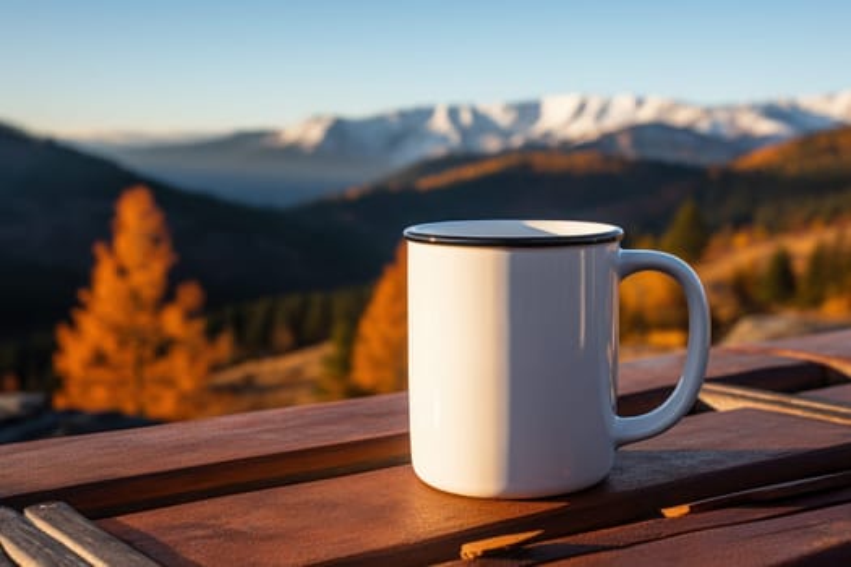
The z-distance from the camera to the mug handle is 54 cm.
The distance from the camera to the white enamel mug is 51 cm.
